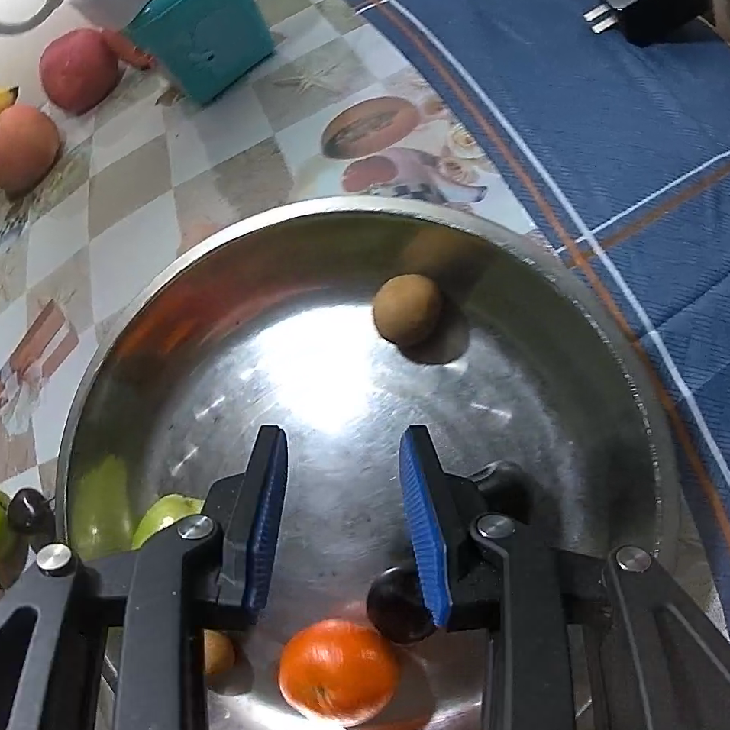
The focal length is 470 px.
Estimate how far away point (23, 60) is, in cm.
33.7
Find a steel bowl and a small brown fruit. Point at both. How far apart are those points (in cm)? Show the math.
Steel bowl: at (545, 367), depth ≈ 15.4 cm
Small brown fruit: at (406, 310), depth ≈ 16.5 cm
Gap across the image ≈ 5.3 cm
Depth gap = 16.5 − 15.4 = 1.1 cm
Total distance = √(gap across the image² + depth gap²) = √(5.3² + 1.1²) = 5.4 cm
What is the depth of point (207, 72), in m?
0.262
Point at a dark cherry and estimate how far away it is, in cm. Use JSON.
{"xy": [397, 604], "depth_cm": 12.9}
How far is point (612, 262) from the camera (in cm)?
16.8
